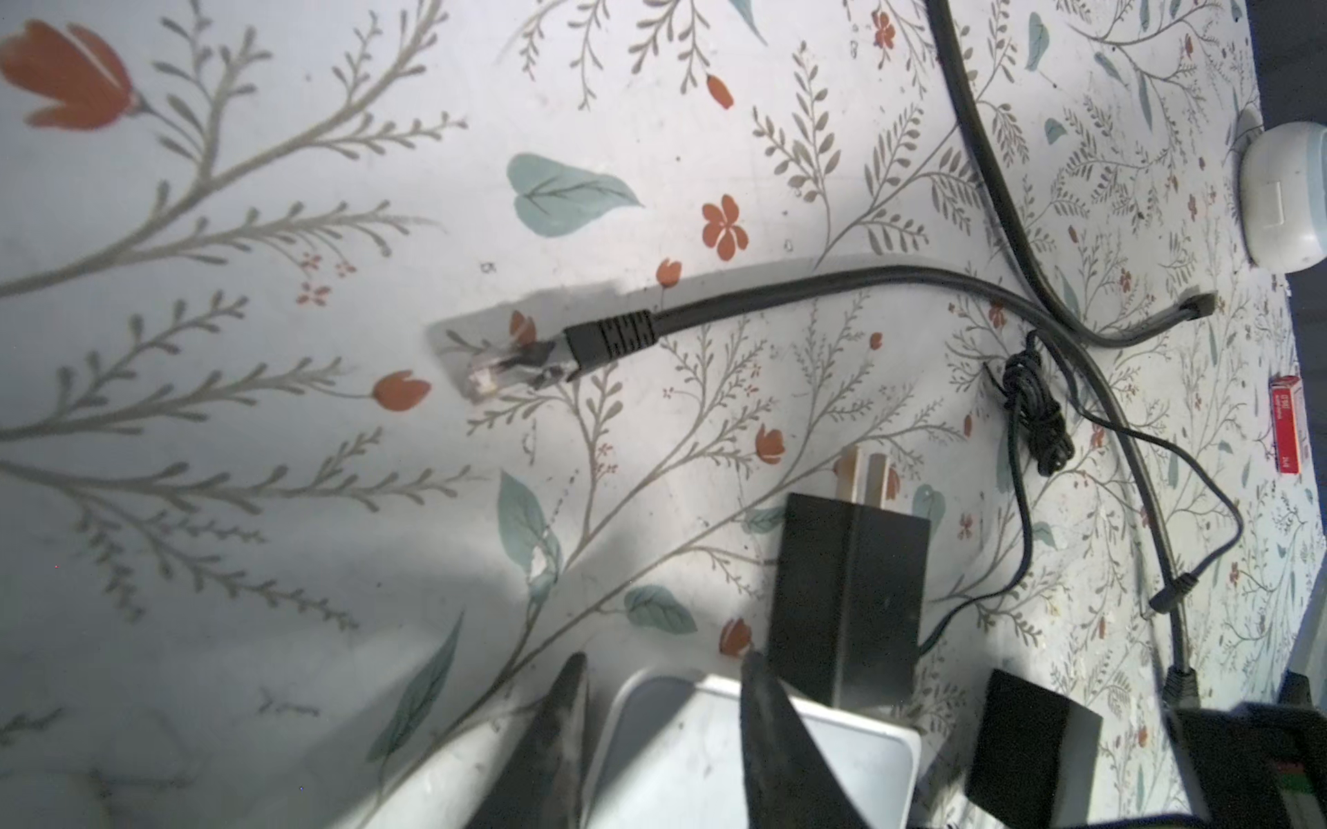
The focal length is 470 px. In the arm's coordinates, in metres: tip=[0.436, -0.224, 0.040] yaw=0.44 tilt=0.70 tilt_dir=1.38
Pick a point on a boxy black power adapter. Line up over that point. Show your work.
Boxy black power adapter: at (845, 620)
Where the gripper would land: (616, 642)
Error right in the picture ~ 0.054 m
Error up in the picture ~ 0.004 m
Picture right, in the arm's axes = (cos(yaw), sin(yaw)) = (cos(0.44), sin(0.44)) = (0.905, 0.426)
Picture up, in the arm's axes = (-sin(yaw), cos(yaw)) = (-0.426, 0.905)
Move = error right * picture right + error up * picture up = 0.054 * (0.905, 0.426) + 0.004 * (-0.426, 0.905) = (0.047, 0.027) m
Goal = tip + move = (0.436, -0.224) + (0.047, 0.027) = (0.483, -0.197) m
Length of the move = sqrt(0.047**2 + 0.027**2) = 0.054 m
Lined up before moving (within 0.02 m)? 0.054 >= 0.02, so no
